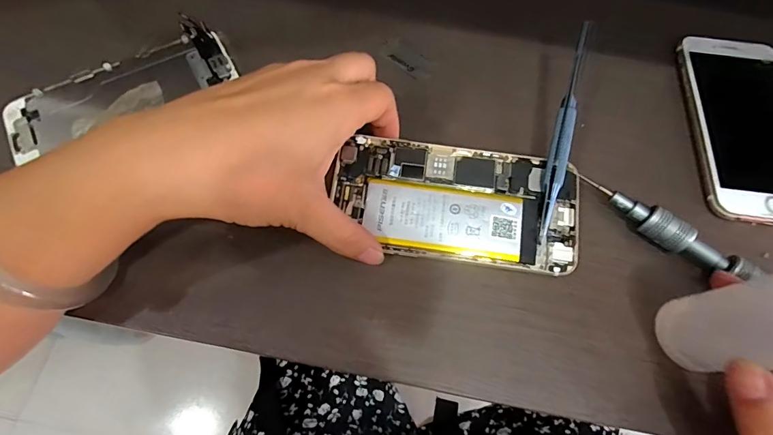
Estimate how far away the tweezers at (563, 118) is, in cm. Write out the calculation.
Edge pixels: (589, 21), (539, 243)
Physical size across the line of sight ≈ 12.8 cm
Size in the image = √((589 - 539)² + (243 - 21)²) = 228 px
Focal length ≈ 410 px
Depth = focal length · physical size / size in the image = 410 · 12.8 / 228 = 23.0 cm
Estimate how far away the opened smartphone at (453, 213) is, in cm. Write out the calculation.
Edge pixels: (329, 188), (579, 221)
Physical size across the line of sight ≈ 14.2 cm
Size in the image = √((579 - 329)² + (221 - 188)²) = 252 px
Depth = focal length · physical size / size in the image = 410 · 14.2 / 252 = 23.1 cm
